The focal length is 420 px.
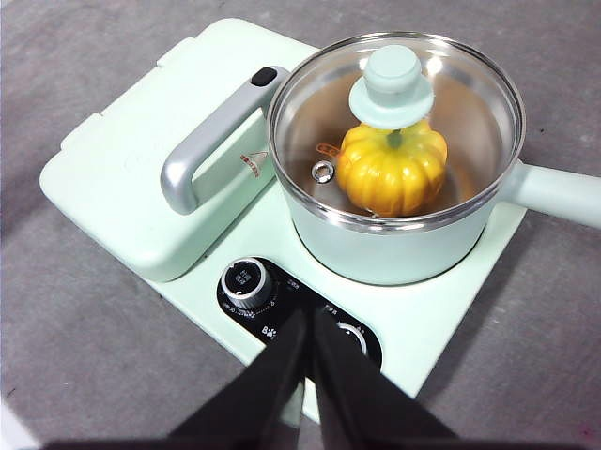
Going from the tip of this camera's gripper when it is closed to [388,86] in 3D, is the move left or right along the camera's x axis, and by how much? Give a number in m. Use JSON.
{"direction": "right", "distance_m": 0.043}

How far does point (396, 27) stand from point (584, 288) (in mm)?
373

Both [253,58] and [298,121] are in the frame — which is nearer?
[298,121]

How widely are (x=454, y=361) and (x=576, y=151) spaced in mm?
238

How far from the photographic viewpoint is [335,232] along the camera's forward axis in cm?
25.3

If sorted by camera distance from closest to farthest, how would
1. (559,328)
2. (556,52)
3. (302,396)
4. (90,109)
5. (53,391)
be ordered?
(302,396) → (559,328) → (53,391) → (556,52) → (90,109)

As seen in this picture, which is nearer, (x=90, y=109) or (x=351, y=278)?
(x=351, y=278)

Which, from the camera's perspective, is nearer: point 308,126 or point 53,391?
point 308,126

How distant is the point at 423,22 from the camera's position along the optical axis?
53.1 cm

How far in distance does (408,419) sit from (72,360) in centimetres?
37.8

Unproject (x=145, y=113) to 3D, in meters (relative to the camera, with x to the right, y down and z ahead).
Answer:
(-0.146, -0.099, 0.381)

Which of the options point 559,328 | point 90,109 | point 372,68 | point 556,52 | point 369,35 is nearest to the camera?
point 372,68

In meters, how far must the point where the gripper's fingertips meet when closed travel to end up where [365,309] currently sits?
0.18

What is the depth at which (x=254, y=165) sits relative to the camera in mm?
338

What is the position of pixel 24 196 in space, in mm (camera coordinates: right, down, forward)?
(-314, -30, 471)

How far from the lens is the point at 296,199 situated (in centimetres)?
25.4

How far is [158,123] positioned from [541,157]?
35.5 centimetres

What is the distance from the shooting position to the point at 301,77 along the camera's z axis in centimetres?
29.4

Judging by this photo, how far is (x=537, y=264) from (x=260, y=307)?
0.758 ft

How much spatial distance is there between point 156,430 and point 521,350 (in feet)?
0.94

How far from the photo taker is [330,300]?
0.30 m

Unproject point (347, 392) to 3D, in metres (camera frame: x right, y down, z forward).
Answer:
(0.007, 0.031, 0.079)

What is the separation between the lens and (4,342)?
1.259 feet

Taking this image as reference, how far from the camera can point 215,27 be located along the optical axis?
437 millimetres

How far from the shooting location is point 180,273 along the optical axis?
324 millimetres

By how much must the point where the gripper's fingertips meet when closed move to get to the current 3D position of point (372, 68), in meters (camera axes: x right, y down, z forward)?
(0.035, -0.117, 0.115)

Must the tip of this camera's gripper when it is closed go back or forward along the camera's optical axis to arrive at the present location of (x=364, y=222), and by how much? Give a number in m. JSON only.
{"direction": "forward", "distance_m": 0.111}
